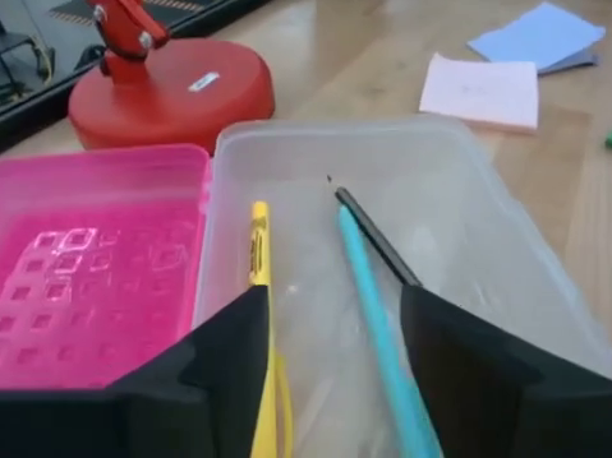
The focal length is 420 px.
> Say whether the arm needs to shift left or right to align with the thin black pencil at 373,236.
right
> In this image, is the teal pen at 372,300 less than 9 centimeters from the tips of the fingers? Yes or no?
yes
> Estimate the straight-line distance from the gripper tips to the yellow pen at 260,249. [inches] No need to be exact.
3 inches
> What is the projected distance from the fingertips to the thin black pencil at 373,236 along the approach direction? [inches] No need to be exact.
4 inches
